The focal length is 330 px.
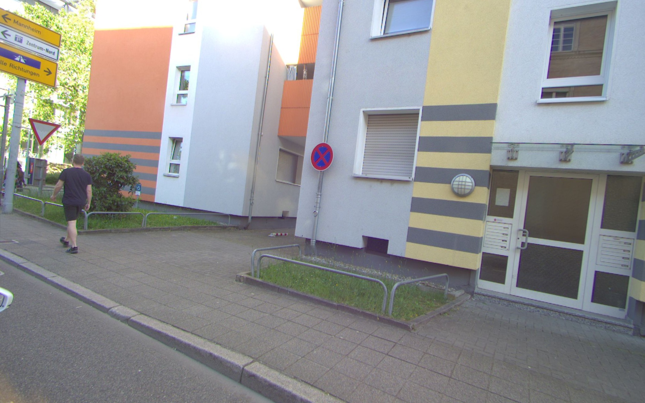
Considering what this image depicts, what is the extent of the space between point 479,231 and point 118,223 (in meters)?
8.82

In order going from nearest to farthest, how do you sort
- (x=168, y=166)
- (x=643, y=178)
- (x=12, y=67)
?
1. (x=643, y=178)
2. (x=12, y=67)
3. (x=168, y=166)

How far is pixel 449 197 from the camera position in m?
5.98

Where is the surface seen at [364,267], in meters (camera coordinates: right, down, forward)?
(0.85, 1.14, 6.89)

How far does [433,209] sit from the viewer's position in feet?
19.9

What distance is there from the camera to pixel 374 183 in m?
6.70

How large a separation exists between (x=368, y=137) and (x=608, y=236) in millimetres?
4422

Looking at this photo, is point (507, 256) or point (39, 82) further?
point (39, 82)

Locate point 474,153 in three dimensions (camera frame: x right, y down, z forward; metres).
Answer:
(2.62, -0.96, 5.78)

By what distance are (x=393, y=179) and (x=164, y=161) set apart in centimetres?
1078

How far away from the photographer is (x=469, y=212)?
5757mm

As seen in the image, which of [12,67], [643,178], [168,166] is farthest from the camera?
[168,166]

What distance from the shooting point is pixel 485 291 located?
588cm

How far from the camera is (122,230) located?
8647 millimetres

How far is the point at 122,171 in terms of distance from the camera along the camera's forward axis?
9225 mm

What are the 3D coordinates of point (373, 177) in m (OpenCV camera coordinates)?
(0.99, -0.65, 6.64)

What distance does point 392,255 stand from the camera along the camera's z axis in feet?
21.1

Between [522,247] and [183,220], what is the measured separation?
9.56 metres

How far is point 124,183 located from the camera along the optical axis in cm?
926

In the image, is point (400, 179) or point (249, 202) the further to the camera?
point (249, 202)

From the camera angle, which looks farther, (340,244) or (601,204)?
(340,244)

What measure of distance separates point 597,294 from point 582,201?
239 centimetres

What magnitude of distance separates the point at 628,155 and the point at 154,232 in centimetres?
1030
